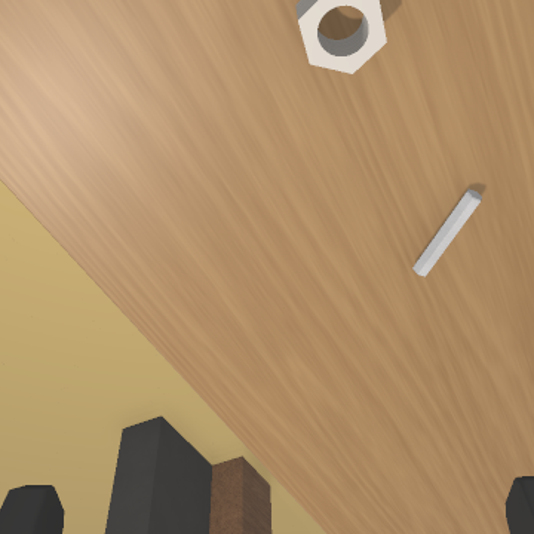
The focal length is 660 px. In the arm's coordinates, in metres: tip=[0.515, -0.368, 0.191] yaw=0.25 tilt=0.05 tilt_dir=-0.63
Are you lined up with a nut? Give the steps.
Nut: at (344, 48)
Going straight down, the gripper lands at: (263, 5)
Offset right in the image ≈ 0.033 m
Offset up in the image ≈ -0.015 m
Image right, in the arm's axes = (cos(yaw), sin(yaw)) = (cos(0.25), sin(0.25)) = (0.969, 0.247)
Image up, in the arm's axes = (-sin(yaw), cos(yaw)) = (-0.247, 0.969)
Move = offset right × image right + offset up × image up = 0.033 × (0.969, 0.247) + (-0.015) × (-0.247, 0.969) = (0.036, -0.006) m
Target = tip + move = (0.515, -0.368) + (0.036, -0.006) = (0.551, -0.374) m
Length of the move = √(0.036² + (-0.006)²) = 0.036 m
Lined up (within 0.02 m)? 0.036 ≥ 0.02, so no
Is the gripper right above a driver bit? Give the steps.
Driver bit: at (447, 232)
Going straight down, the gripper lands at: (263, 5)
Offset right in the image ≈ 0.093 m
Offset up in the image ≈ -0.116 m
Image right, in the arm's axes = (cos(yaw), sin(yaw)) = (cos(0.25), sin(0.25)) = (0.969, 0.247)
Image up, in the arm's axes = (-sin(yaw), cos(yaw)) = (-0.247, 0.969)
Move = offset right × image right + offset up × image up = 0.093 × (0.969, 0.247) + (-0.116) × (-0.247, 0.969) = (0.119, -0.089) m
Target = tip + move = (0.515, -0.368) + (0.119, -0.089) = (0.634, -0.457) m
Length of the move = √(0.119² + (-0.089)²) = 0.149 m
Lined up (within 0.02 m)? 0.149 ≥ 0.02, so no
